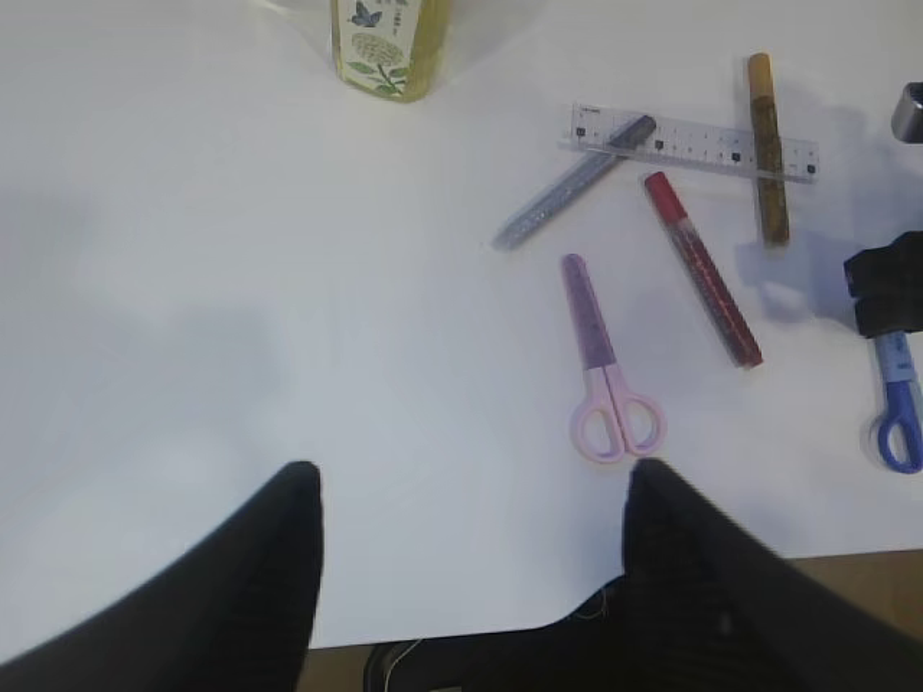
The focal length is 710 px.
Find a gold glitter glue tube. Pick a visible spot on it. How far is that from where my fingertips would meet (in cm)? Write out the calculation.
Where the fingertips would meet: pixel (475, 508), depth ~ 12.0 cm
Gold glitter glue tube: pixel (766, 143), depth ~ 44.7 cm
Forward = object depth - fingertip depth = 44.7 - 12.0 = 32.7 cm
Right of the fingertips ~ 18.8 cm
Down from the fingertips ~ -14.4 cm
Total distance = sqrt(forward**2 + right**2 + down**2) = sqrt(32.7**2 + 18.8**2 + (-14.4)**2) = 40.4 cm
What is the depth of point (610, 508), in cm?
39.4
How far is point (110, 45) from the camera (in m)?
0.411
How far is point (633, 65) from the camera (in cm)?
45.8
